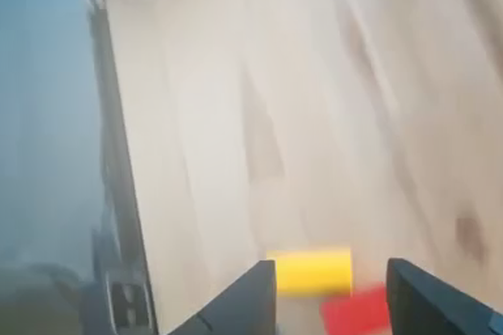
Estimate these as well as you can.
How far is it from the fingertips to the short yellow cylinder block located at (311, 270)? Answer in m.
The distance separating the short yellow cylinder block located at (311, 270) from the fingertips is 0.188 metres.
